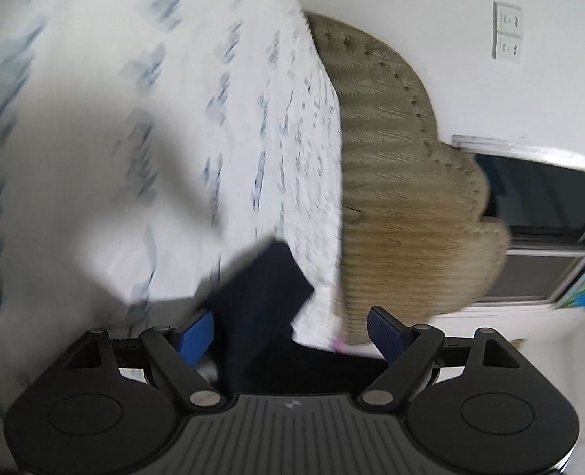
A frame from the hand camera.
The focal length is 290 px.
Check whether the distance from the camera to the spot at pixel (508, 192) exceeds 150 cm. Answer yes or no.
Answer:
no
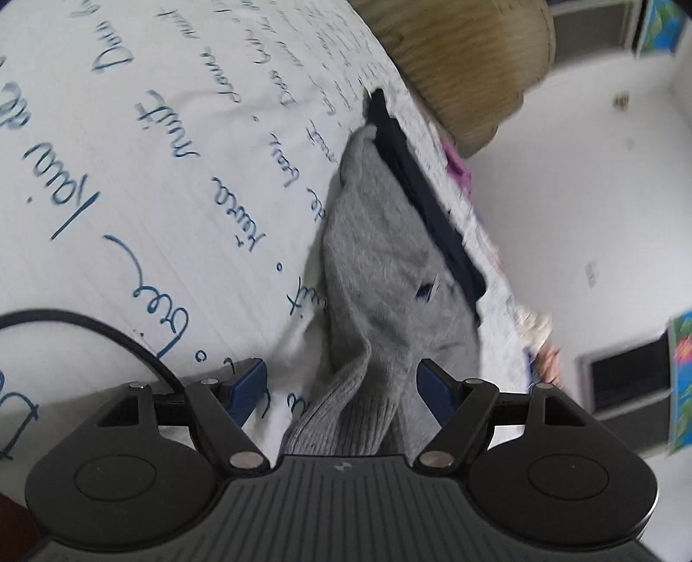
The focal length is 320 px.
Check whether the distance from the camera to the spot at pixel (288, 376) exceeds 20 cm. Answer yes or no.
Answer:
no
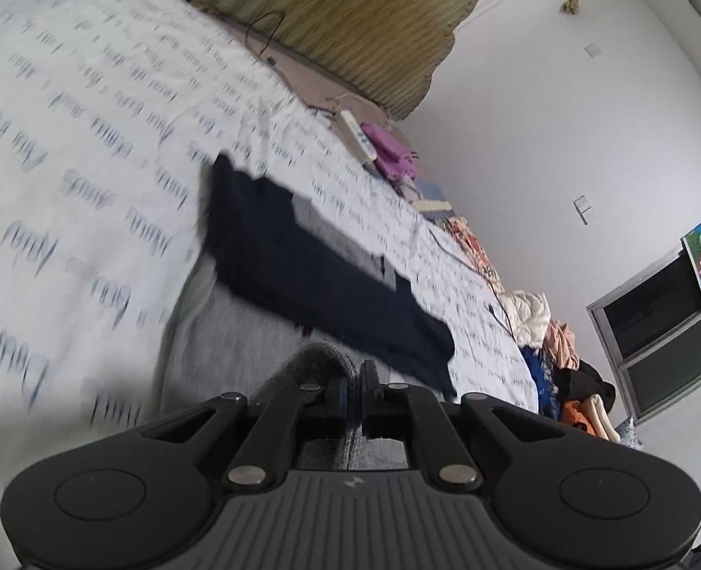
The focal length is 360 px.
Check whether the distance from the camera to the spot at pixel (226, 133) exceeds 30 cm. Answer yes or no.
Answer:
yes
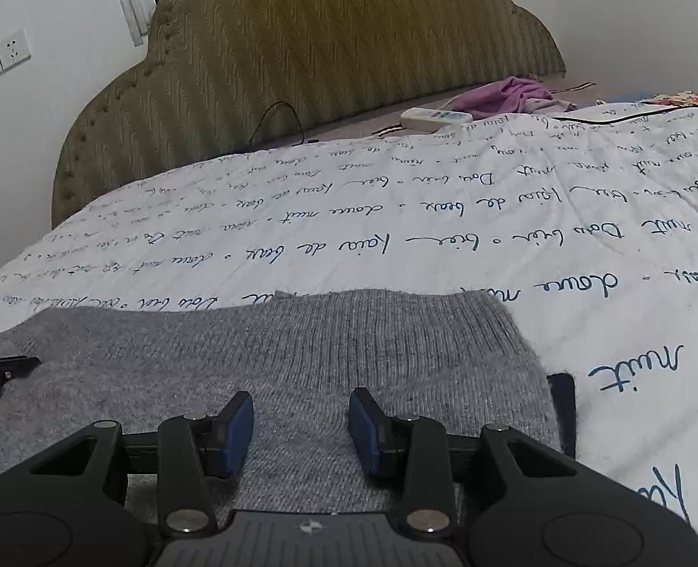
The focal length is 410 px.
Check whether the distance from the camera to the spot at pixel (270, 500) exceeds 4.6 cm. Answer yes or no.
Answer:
yes
